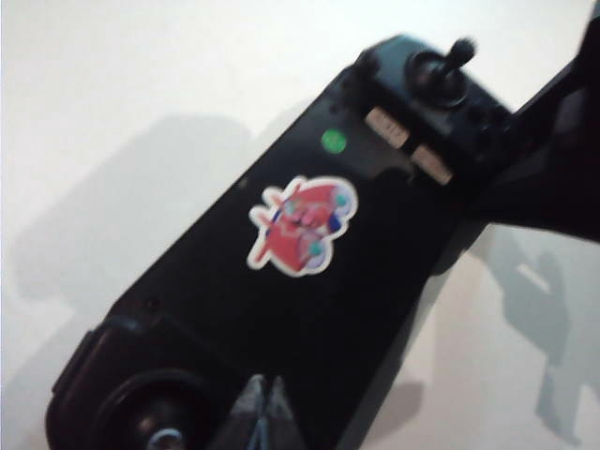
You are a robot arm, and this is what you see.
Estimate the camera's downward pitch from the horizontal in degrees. 62
